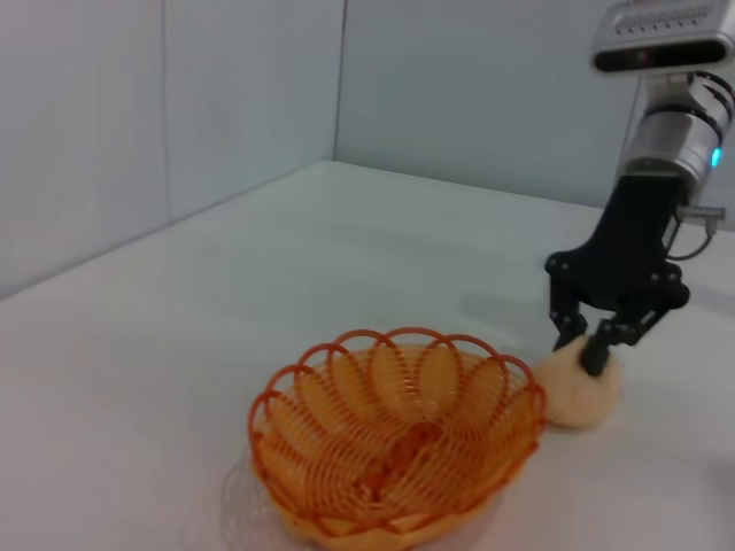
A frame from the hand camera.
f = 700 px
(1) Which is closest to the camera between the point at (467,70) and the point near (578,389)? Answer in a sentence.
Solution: When the point at (467,70) and the point near (578,389) are compared by distance to the camera, the closer is the point near (578,389).
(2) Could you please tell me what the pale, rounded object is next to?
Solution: The pale, rounded object is next to the orange basket, under the robot's gripper.
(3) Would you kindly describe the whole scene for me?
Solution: An orange woven-looking basket with a looped rim sits on a plain white surface. To its right, a black and silver robot arm reaches down to a pale, rounded object. Plain light grey walls or panels stand behind them.
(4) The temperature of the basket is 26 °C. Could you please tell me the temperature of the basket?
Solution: It is 26 °C.
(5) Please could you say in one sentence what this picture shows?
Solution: The picture shows a robot arm with a black gripper at a pale, rounded object beside an orange basket on a white surface.
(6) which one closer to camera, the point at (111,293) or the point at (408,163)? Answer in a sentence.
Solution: Of the point at (408,163) and the point at (111,293), the one nearer the lens is the point at (111,293).
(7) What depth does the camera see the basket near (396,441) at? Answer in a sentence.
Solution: The camera sees the basket near (396,441) at a depth of 14.8 inches.
